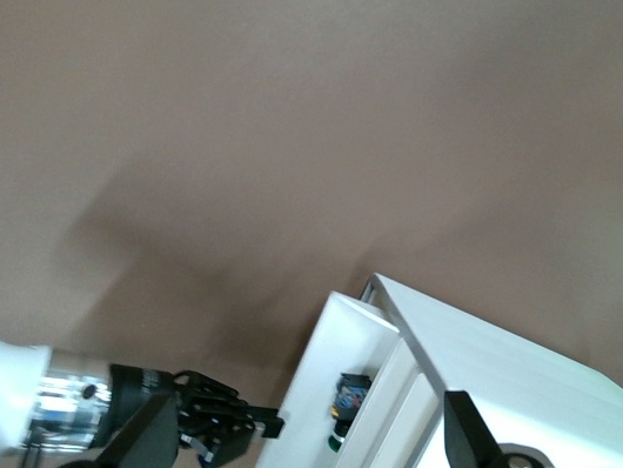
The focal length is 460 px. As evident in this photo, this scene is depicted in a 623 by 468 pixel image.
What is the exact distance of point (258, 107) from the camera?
51.1 centimetres

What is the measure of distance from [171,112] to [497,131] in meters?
0.38

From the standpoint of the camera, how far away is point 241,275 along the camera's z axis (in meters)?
0.55

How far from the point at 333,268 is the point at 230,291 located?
0.13m

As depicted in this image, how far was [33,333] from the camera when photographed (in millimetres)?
560

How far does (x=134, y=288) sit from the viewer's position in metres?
0.55

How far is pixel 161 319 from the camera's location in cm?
56.2

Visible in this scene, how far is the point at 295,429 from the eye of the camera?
51.1cm

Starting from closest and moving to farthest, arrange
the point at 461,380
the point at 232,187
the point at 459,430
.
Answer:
the point at 459,430 → the point at 461,380 → the point at 232,187

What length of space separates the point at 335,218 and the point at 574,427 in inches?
12.59

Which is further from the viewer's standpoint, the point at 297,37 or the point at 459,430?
the point at 297,37

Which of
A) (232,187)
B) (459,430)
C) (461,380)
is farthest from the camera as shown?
(232,187)

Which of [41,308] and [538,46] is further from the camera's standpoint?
[41,308]

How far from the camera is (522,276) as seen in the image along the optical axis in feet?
1.87

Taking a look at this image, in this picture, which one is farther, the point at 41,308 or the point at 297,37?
the point at 41,308

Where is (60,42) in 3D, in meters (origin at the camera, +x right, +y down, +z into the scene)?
(-0.262, -0.200, 0.488)

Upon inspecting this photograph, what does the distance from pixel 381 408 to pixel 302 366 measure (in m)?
0.12

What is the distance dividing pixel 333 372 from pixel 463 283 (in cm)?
20.4

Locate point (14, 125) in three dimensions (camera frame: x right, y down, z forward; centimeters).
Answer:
(-31.9, -11.7, 50.6)

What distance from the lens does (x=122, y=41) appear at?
19.29 inches

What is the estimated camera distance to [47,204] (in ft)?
1.73

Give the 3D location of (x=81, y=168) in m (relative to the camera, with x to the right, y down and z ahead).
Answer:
(-0.255, -0.072, 0.519)

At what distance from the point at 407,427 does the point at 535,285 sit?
0.34 metres
